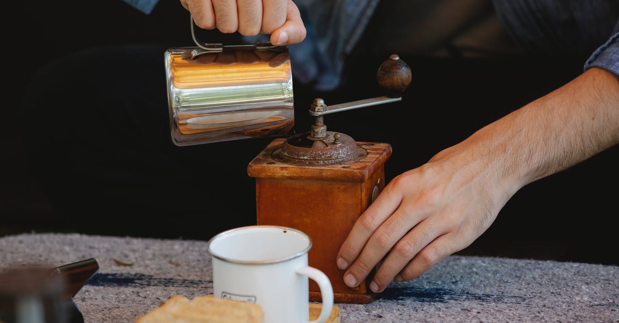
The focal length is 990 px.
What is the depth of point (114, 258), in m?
1.03
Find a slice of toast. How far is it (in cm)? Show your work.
Position in the image: (204, 311)
Opposite edges: (135, 321), (262, 311)
Size in the image = √((262 − 135)² + (321 − 311)²) = 127 px
Real size ≈ 9.2 cm
Depth = focal length × real size / size in the image = 990 × 9.2 / 127 = 71.7 cm
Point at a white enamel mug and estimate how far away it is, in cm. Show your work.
Position in the image: (268, 272)
Opposite edges: (211, 240), (332, 307)
Size in the image = √((332 − 211)² + (307 − 240)²) = 138 px
Real size ≈ 10.5 cm
Depth = focal length × real size / size in the image = 990 × 10.5 / 138 = 75.3 cm
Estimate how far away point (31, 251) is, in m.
1.06
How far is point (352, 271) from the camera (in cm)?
86.3
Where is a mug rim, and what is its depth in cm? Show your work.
Position in the image: (265, 260)
Opposite edges: (207, 247), (311, 244)
Size in the image = √((311 − 207)² + (247 − 244)²) = 104 px
Real size ≈ 7.8 cm
Depth = focal length × real size / size in the image = 990 × 7.8 / 104 = 74.2 cm
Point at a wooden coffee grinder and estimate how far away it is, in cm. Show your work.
Position in the image: (327, 182)
Opposite edges: (310, 299), (390, 56)
Size in the image = √((390 − 310)² + (299 − 56)²) = 256 px
Real size ≈ 22.5 cm
Depth = focal length × real size / size in the image = 990 × 22.5 / 256 = 87.0 cm
